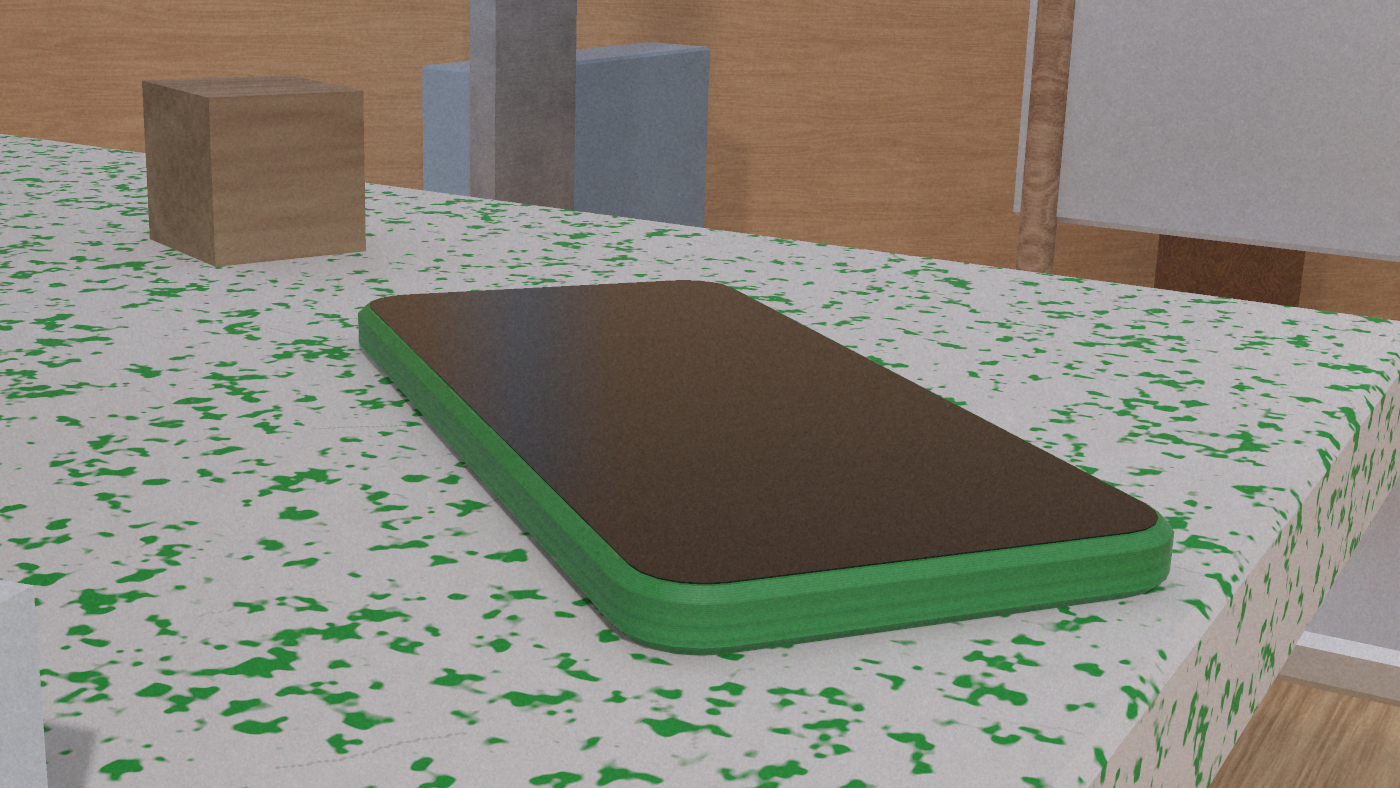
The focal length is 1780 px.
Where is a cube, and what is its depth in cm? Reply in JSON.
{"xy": [254, 168], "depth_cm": 37.7}
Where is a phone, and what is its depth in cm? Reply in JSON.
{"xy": [749, 468], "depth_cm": 22.9}
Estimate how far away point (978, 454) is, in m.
0.239
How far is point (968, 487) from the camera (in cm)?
22.5
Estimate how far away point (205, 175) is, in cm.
37.4
